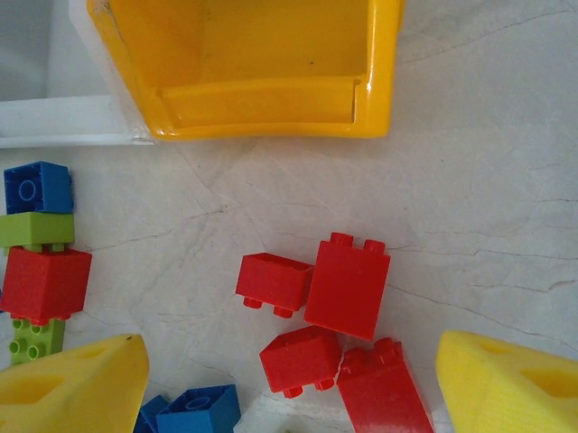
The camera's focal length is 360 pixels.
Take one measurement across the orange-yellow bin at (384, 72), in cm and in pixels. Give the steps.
Real size ≈ 11.9 cm
Edges: (119, 69), (393, 69)
Apparent size = 393 − 119 = 274 px
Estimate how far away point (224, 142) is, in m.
0.211
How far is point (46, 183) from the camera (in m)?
0.218
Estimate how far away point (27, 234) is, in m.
0.208
